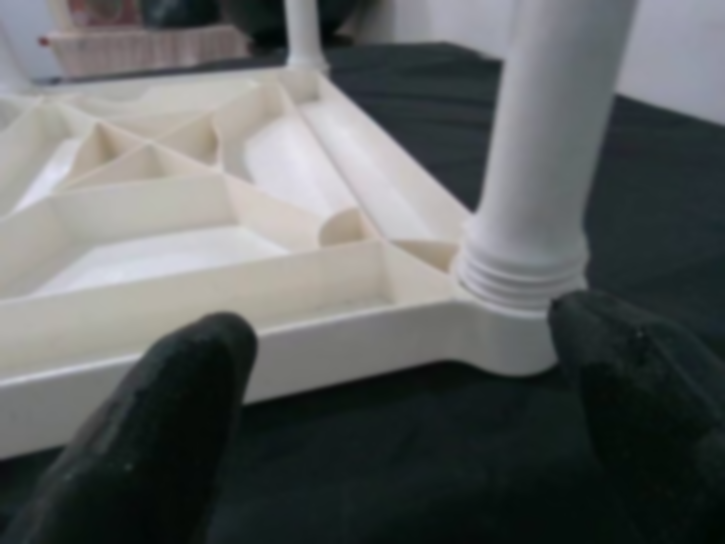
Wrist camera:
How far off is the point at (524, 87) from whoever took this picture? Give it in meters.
0.150
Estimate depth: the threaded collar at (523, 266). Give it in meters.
0.175
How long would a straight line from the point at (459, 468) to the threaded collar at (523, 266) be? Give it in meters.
0.075
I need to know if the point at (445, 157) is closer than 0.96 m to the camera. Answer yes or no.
yes
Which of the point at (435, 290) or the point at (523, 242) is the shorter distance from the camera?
point at (523, 242)
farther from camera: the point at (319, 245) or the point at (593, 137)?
point at (319, 245)
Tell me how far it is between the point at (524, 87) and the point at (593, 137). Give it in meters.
0.028
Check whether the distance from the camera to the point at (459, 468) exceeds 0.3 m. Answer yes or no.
no
